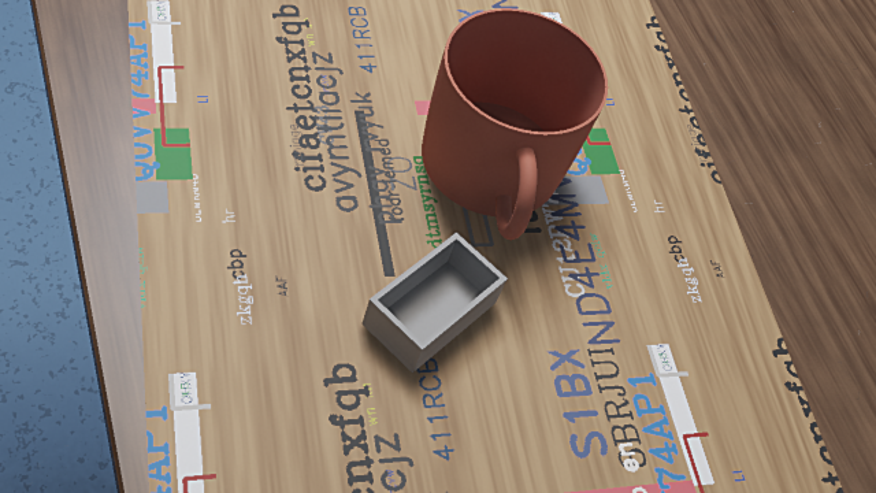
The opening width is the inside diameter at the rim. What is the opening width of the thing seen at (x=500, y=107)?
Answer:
~94 mm
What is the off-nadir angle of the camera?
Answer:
~37°
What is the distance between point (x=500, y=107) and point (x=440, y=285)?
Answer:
~148 mm
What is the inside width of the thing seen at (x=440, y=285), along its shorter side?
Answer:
~34 mm
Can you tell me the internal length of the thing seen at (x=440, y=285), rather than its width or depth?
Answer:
~64 mm
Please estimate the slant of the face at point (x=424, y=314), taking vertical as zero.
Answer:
~90°
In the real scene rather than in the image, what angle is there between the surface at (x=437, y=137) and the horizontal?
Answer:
~87°
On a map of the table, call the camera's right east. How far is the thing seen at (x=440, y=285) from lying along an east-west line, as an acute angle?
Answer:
~47°
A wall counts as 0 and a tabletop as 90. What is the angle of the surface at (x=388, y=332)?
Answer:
~0°
